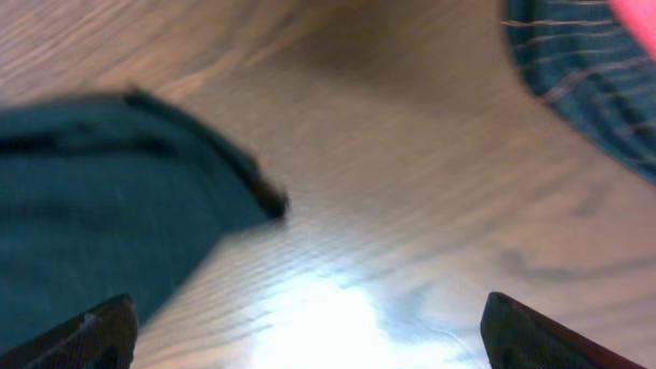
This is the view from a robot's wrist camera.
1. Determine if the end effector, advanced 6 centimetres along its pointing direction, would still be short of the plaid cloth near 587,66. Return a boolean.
True
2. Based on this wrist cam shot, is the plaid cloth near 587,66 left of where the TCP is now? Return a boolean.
False
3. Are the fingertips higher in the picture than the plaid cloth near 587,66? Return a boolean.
False
